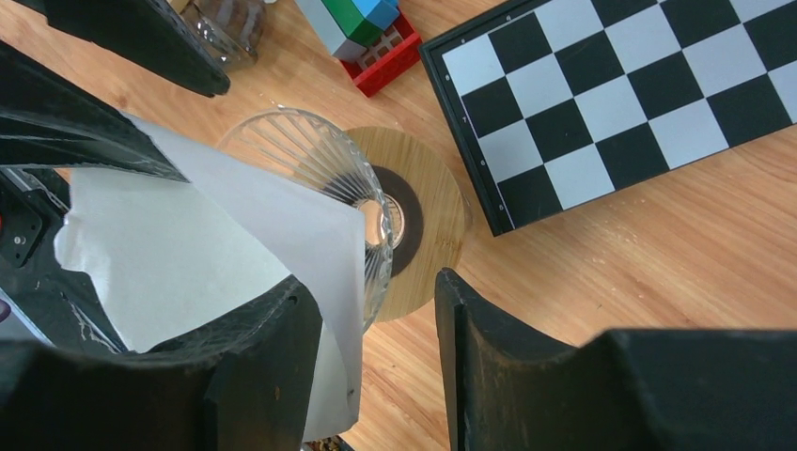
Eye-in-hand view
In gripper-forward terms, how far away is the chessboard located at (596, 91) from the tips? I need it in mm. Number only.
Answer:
166
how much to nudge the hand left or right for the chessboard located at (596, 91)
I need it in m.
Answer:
right: 0.145
